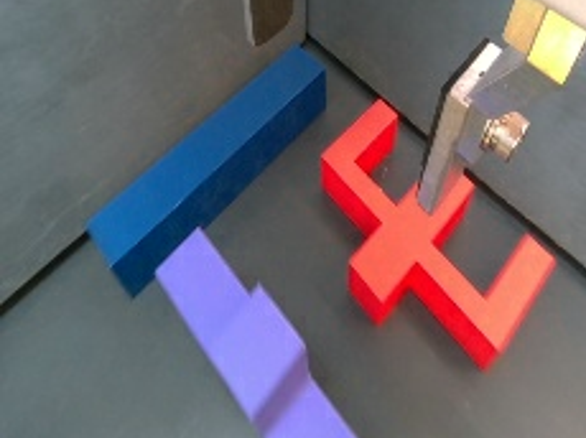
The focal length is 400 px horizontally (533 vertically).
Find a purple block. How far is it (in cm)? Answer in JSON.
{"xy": [258, 355], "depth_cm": 16.5}
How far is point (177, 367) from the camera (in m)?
0.262
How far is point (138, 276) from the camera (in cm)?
27.9
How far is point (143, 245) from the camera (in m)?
0.269
